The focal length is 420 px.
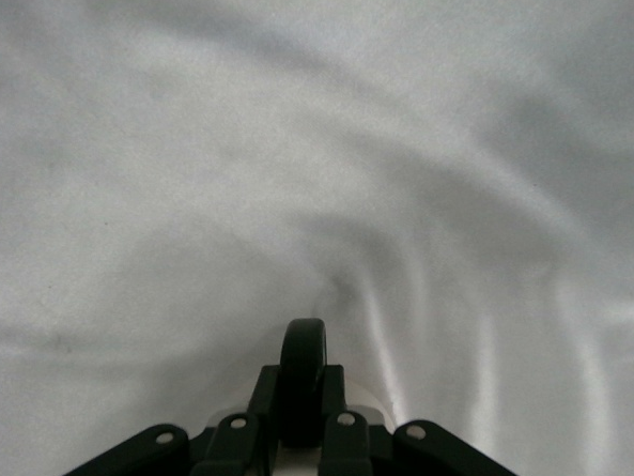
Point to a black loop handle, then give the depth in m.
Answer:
(303, 379), 0.137 m

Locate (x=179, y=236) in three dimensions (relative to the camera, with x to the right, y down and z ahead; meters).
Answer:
(-0.067, -0.001, 0.204)

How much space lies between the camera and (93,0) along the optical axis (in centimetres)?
18.4

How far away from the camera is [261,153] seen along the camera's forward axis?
0.635 feet

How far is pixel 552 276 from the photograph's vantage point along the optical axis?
19.9 centimetres

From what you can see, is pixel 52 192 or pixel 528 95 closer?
pixel 528 95

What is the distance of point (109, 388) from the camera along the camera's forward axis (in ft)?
0.727

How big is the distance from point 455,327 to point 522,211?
0.066 meters

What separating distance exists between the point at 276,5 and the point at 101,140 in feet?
0.334

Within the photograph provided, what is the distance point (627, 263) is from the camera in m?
0.195

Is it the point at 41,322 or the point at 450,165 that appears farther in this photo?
the point at 41,322

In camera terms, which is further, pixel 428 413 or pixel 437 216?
pixel 428 413

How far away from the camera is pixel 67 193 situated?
20.2cm

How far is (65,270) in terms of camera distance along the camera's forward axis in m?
0.209

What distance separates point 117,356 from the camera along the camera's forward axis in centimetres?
21.8

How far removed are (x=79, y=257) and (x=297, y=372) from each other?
13.6cm

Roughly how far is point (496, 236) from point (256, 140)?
0.123 metres

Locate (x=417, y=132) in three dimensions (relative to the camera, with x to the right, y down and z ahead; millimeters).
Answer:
(46, -49, 188)
